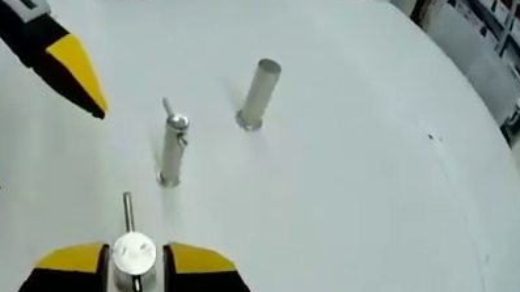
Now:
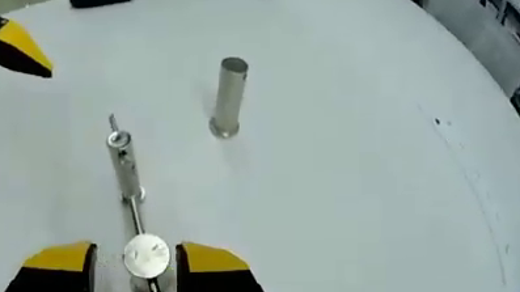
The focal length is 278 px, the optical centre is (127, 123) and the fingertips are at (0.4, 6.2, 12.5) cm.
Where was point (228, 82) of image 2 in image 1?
[260, 81]
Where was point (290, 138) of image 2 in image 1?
[305, 137]
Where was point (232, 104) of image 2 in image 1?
[260, 101]
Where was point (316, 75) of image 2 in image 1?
[328, 83]
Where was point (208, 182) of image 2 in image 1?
[236, 170]
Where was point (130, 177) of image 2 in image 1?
[174, 158]
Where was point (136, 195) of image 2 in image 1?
[175, 176]
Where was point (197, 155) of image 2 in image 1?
[226, 145]
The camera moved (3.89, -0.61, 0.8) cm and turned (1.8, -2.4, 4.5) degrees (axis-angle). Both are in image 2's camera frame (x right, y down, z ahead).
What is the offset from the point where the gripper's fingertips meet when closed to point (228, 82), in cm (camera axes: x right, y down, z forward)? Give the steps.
Match in image 1: (260, 81)
Lens distortion: too large to triangulate
Depth by eye ≈ 17.9 cm
Right of the camera ≈ 6.9 cm
Down from the camera ≈ -2.8 cm
From the fingertips = (right, down, depth) - fingertips = (6.9, -2.8, 17.9) - (0.4, 6.2, 12.5) = (6.5, -9.0, 5.4) cm
Between the fingers? no
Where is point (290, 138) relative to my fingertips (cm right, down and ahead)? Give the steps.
Match in image 1: (305, 137)
Lens distortion: too large to triangulate
Depth by eye ≈ 20.5 cm
Right of the camera ≈ 13.7 cm
Down from the camera ≈ 1.3 cm
From the fingertips = (right, down, depth) - fingertips = (13.7, 1.3, 20.5) - (0.4, 6.2, 12.5) = (13.3, -4.9, 8.0) cm
Between the fingers? no
